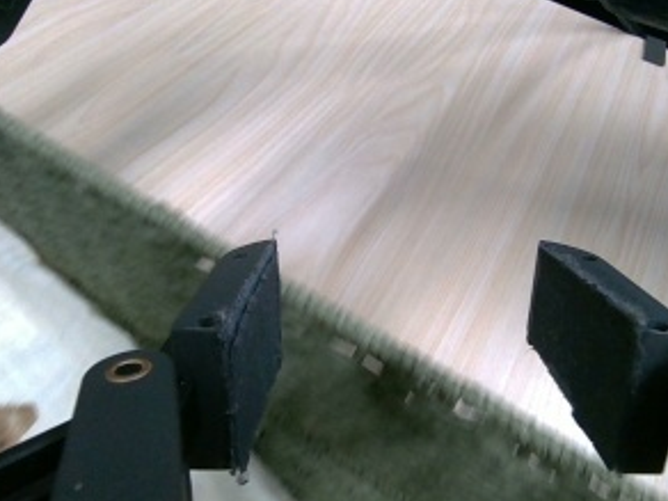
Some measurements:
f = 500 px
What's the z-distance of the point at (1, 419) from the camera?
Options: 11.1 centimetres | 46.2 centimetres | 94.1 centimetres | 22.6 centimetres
22.6 centimetres

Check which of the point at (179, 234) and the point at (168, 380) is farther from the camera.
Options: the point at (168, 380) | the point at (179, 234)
the point at (179, 234)

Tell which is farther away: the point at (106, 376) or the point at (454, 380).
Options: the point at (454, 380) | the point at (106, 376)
the point at (454, 380)

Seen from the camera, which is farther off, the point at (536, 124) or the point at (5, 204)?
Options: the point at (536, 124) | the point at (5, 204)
the point at (536, 124)

